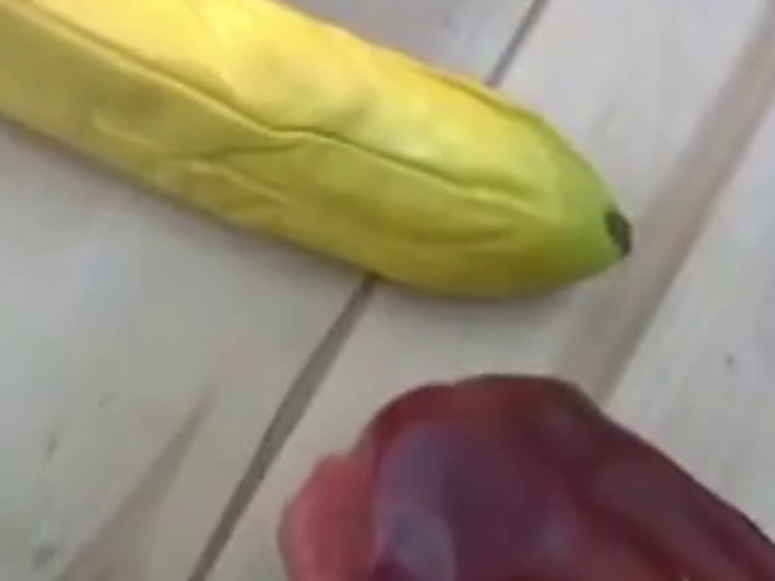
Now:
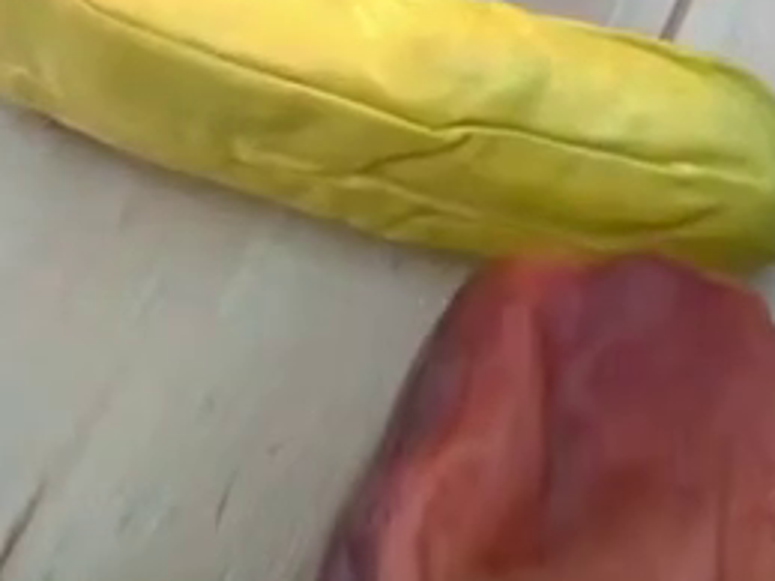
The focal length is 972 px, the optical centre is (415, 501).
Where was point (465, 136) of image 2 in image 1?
[298, 139]
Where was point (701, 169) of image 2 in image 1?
[496, 195]
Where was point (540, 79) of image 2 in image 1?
[367, 100]
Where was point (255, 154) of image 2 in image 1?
[112, 127]
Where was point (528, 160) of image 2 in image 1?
[351, 167]
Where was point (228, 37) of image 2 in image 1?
[96, 21]
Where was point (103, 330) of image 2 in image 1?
out of view
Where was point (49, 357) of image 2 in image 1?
out of view
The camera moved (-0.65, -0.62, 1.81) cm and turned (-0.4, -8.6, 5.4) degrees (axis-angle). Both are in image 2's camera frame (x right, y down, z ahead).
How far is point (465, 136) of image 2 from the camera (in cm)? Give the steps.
In image 1: (298, 139)
Lens distortion: small
With the camera's turn undone = (298, 139) rotated by (0.4, 8.6, -5.4) degrees = (411, 140)
Shift in x = 411 − 465 = -54 px
Pixels from centre = 411 − 415 = -4 px
Depth = (focal length × move right − pixels from centre × move ahead) / shift = (972 × (-0.65) − (-4) × 1.81) / (-54) = (-631.8 − (-7.24)) / (-54) = -624.56 / (-54) = 11.6 cm
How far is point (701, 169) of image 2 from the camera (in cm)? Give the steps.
In image 1: (496, 195)
Lens distortion: small
With the camera's turn undone = (496, 195) rotated by (0.4, 8.6, -5.4) degrees = (615, 167)
Shift in x = 615 − 701 = -86 px
Pixels from centre = 615 − 415 = 200 px
Depth = (focal length × move right − pixels from centre × move ahead) / shift = (972 × (-0.65) − 200 × 1.81) / (-86) = (-631.8 − 362) / (-86) = -993.8 / (-86) = 11.6 cm
